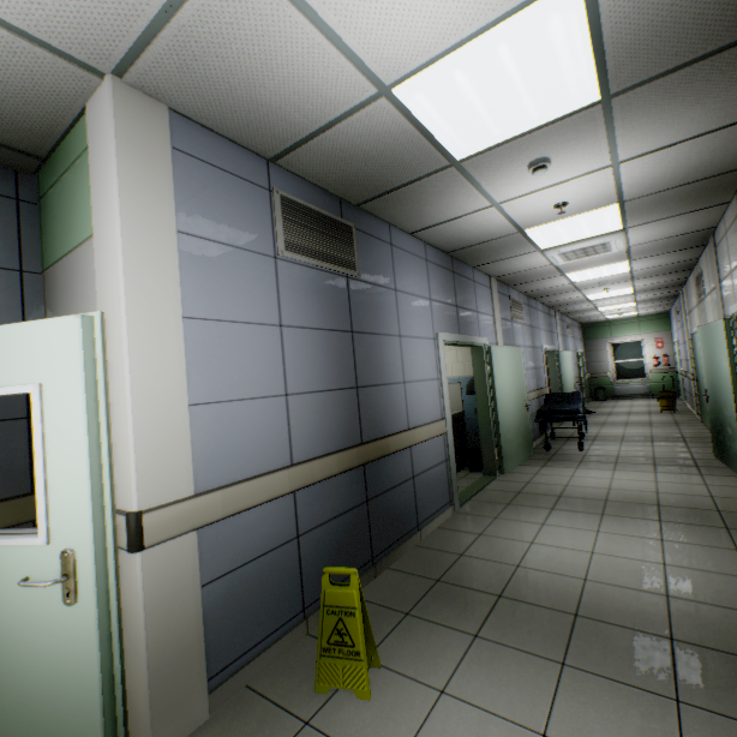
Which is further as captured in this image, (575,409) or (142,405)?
(575,409)

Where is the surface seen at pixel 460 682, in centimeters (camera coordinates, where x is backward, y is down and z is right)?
(-210, 170, 50)

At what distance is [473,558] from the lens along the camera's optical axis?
347 cm

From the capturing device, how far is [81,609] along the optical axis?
5.20 ft

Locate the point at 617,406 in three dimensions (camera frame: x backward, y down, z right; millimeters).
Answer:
(-13635, 1332, 8804)

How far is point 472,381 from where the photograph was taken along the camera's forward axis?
6.32m

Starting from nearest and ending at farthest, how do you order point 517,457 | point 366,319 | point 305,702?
1. point 305,702
2. point 366,319
3. point 517,457

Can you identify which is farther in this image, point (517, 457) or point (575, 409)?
point (575, 409)

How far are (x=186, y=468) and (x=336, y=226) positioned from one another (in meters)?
2.27

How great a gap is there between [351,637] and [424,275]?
369 cm

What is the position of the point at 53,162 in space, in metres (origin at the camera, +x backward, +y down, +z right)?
(-2.45, -1.33, -2.03)

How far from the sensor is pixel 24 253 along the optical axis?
256cm

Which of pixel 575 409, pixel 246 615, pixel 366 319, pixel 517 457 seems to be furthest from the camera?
pixel 575 409

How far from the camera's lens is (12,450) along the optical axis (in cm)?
243

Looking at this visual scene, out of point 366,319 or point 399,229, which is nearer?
point 366,319

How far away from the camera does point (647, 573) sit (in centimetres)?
299

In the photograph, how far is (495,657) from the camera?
2261 millimetres

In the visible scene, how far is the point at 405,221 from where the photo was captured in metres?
3.99

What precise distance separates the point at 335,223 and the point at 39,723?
338cm

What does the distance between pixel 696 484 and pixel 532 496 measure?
2.04 metres

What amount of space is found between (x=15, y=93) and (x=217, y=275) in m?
1.29

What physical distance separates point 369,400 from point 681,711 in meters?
2.56

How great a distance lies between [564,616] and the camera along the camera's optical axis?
8.43 feet
